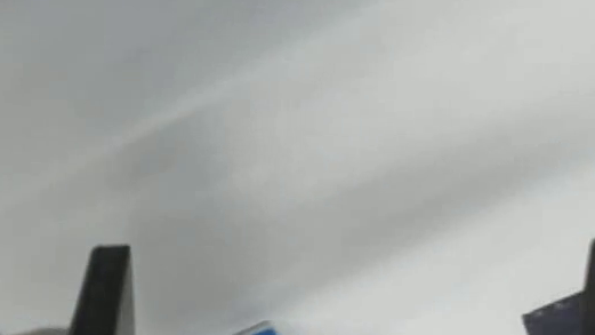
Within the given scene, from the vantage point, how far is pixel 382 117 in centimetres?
21.4

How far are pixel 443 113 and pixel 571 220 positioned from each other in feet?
0.217

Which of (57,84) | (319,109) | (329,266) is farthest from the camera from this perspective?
(329,266)

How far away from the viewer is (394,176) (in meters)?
0.228

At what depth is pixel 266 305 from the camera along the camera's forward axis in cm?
24.8

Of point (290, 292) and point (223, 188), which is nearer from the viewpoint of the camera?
point (223, 188)

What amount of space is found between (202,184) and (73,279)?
4.5 cm

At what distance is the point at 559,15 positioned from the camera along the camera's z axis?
8.21 inches

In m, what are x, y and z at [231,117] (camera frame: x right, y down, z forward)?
(-0.016, -0.012, 0.201)

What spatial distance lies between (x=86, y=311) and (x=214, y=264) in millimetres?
105

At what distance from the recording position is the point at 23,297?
21.9cm

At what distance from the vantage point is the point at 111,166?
0.200 m

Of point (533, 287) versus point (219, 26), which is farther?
point (533, 287)

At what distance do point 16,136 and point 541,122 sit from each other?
13.6 cm

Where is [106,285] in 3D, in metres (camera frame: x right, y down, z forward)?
(-0.031, 0.019, 0.134)

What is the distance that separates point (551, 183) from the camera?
246mm

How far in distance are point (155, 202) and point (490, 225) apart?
0.329ft

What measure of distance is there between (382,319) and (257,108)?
0.315 feet

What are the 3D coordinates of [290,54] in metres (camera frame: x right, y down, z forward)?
(-0.002, -0.026, 0.194)

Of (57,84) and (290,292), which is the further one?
(290,292)

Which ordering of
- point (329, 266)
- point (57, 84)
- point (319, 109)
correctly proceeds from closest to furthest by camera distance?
point (57, 84) < point (319, 109) < point (329, 266)

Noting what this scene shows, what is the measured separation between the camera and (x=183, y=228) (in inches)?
8.63

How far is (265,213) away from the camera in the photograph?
0.224 metres
